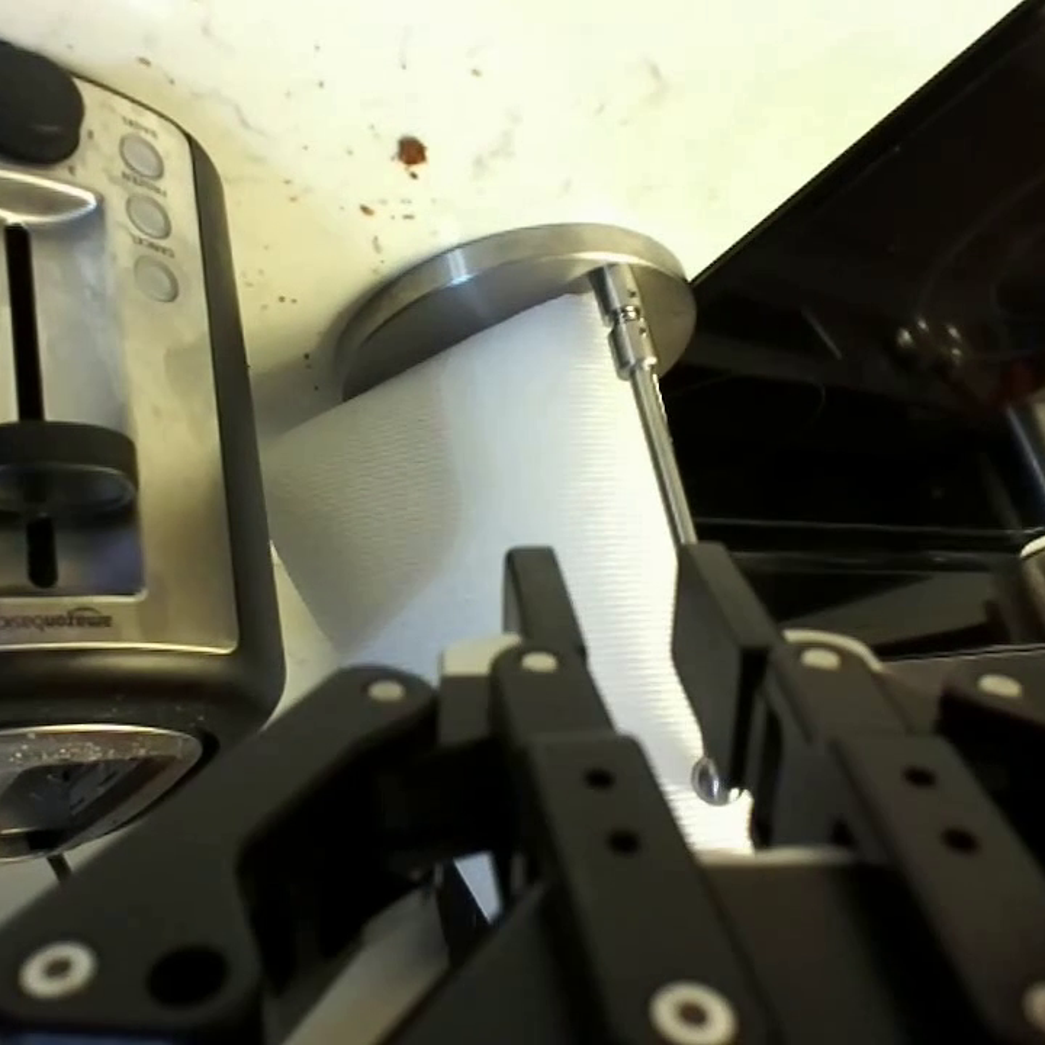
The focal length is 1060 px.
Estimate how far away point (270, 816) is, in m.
0.099
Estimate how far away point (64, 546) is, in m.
0.237
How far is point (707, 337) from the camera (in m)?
0.901
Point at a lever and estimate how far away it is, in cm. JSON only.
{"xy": [51, 468], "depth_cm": 21.9}
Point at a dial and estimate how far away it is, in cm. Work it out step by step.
Pixel: (22, 105)
Opposite edges: (6, 157), (40, 56)
Size in pixels = sqrt((40 - 6)^2 + (157 - 56)^2) = 107 px
Real size: about 2.7 cm
Distance = focal length * real size / size in pixels = 1060 * 2.7 / 107 = 26.7 cm
